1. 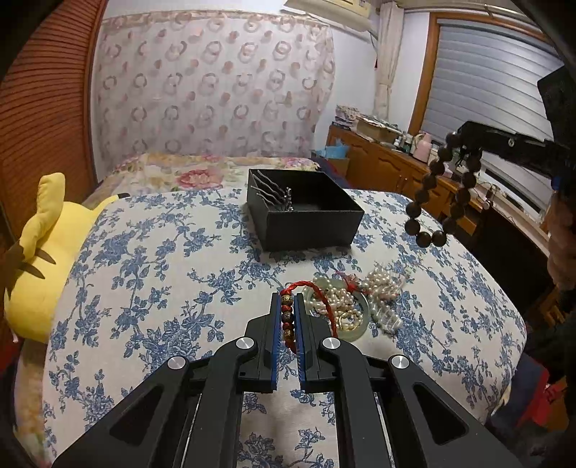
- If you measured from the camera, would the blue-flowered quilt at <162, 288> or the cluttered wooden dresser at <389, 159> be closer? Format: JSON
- {"estimate": "blue-flowered quilt"}
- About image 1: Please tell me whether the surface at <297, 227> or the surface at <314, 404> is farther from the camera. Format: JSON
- {"estimate": "surface at <297, 227>"}
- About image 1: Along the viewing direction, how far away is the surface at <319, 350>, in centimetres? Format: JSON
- {"estimate_cm": 7.7}
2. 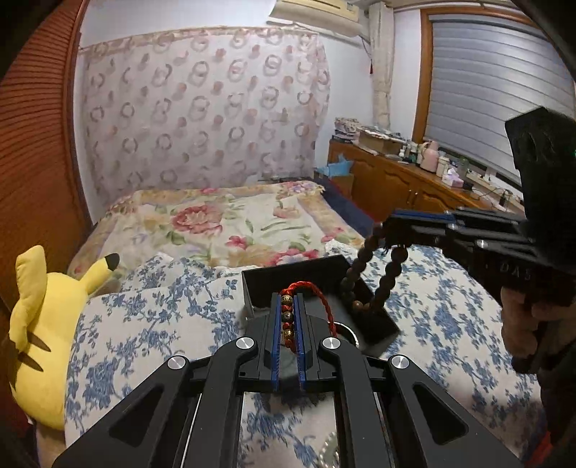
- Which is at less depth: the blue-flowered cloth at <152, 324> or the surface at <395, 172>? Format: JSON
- {"estimate": "blue-flowered cloth at <152, 324>"}
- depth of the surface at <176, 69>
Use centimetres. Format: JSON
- {"estimate_cm": 121.4}
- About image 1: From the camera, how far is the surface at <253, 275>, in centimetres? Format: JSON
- {"estimate_cm": 23.4}
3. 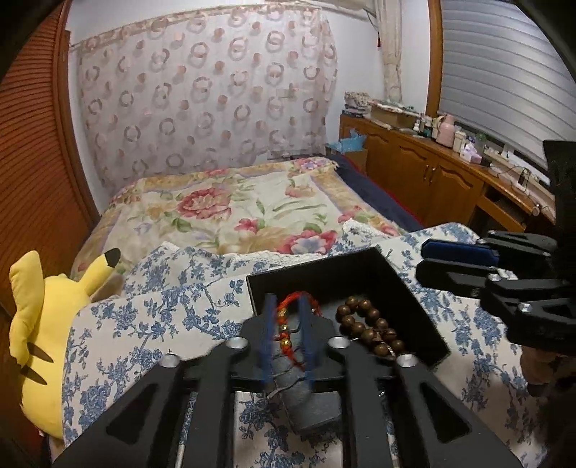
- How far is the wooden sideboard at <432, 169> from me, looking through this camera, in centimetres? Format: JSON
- {"estimate_cm": 115.4}
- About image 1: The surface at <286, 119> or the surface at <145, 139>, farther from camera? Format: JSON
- {"estimate": "surface at <286, 119>"}
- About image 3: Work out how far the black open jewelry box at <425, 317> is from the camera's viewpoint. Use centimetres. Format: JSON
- {"estimate_cm": 14.8}
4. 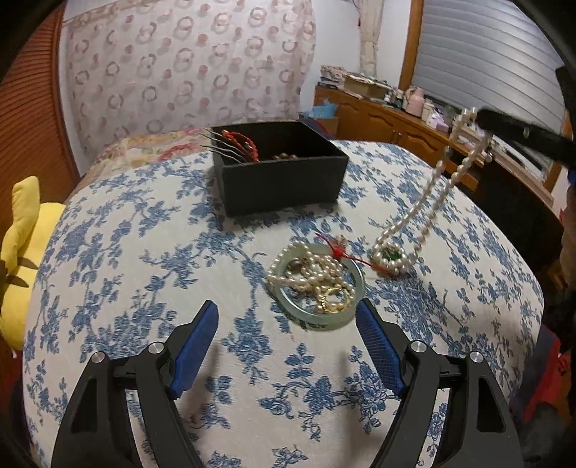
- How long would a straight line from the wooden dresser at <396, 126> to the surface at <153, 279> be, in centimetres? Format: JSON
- {"estimate_cm": 163.6}
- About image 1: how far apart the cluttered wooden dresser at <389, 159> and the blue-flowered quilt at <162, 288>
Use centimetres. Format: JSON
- {"estimate_cm": 175.6}
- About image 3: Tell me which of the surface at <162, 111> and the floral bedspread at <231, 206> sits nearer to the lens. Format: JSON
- {"estimate": "floral bedspread at <231, 206>"}
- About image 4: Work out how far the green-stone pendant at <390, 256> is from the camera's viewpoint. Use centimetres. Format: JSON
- {"estimate_cm": 18.8}
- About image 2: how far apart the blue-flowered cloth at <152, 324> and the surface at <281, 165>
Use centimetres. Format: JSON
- {"estimate_cm": 203.3}
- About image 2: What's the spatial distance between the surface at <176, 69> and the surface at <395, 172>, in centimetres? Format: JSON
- {"estimate_cm": 194.3}
